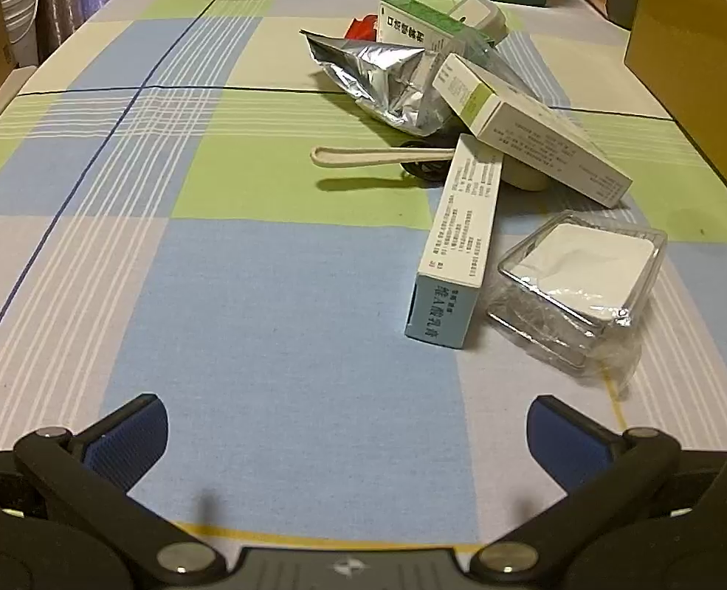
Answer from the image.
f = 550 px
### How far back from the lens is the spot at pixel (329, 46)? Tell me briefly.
That's 385 millimeters.

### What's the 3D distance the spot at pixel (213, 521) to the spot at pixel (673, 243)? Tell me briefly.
My estimate is 299 millimeters.

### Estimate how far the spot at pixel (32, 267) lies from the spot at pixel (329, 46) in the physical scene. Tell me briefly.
About 263 millimeters, straight-line.

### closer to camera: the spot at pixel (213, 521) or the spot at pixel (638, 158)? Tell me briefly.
Should be the spot at pixel (213, 521).

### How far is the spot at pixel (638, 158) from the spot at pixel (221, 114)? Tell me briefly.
Roughly 317 millimeters.

